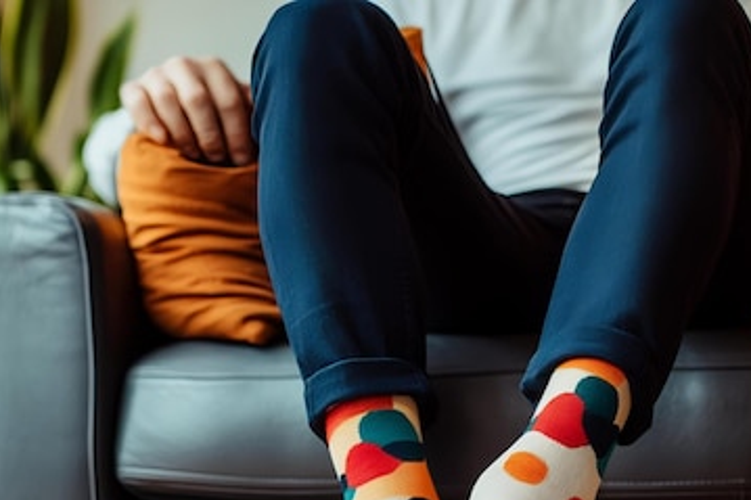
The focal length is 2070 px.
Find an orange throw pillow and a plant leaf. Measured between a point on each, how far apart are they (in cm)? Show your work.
Orange throw pillow: at (201, 241), depth ≈ 241.8 cm
Plant leaf: at (111, 70), depth ≈ 324.1 cm
Gap in the image plane ≈ 39.7 cm
Depth gap = 324.1 − 241.8 = 82.3 cm
Distance = √(gap in the image plane² + depth gap²) = √(39.7² + 82.3²) = 91.4 cm
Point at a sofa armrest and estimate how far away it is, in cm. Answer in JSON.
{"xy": [36, 402], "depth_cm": 234.6}
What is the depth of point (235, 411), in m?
2.30
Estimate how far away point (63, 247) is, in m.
2.34
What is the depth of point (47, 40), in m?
3.25
